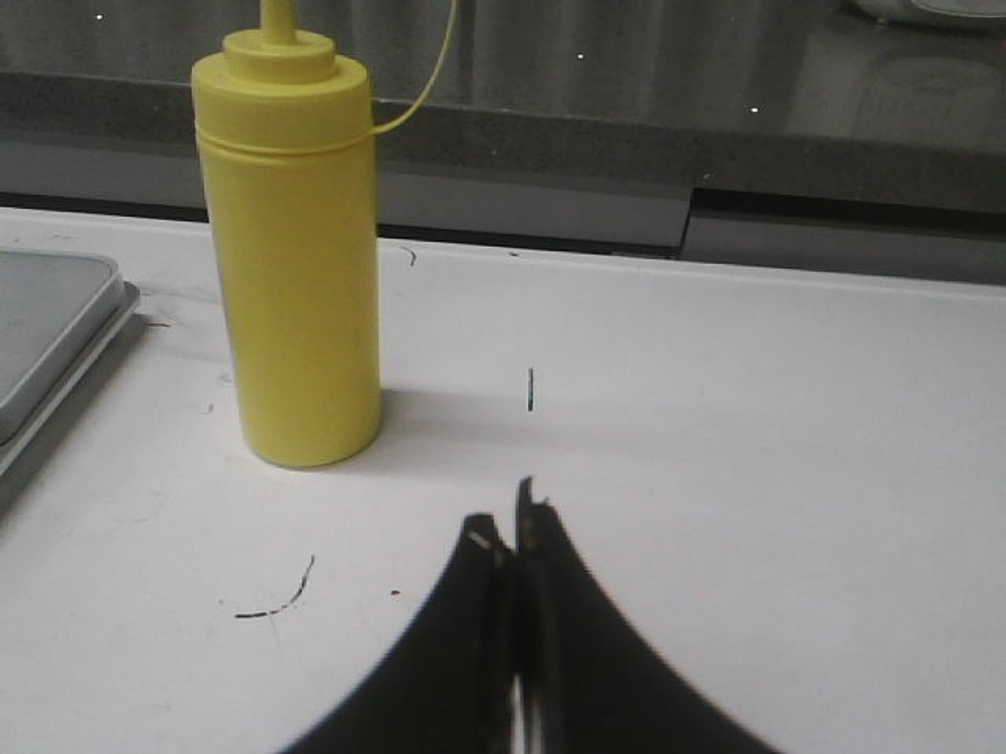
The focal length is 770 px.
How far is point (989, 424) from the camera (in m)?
0.408
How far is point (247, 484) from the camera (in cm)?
33.2
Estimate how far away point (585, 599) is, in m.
0.086
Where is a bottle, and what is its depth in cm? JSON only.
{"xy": [296, 259], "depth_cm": 28.3}
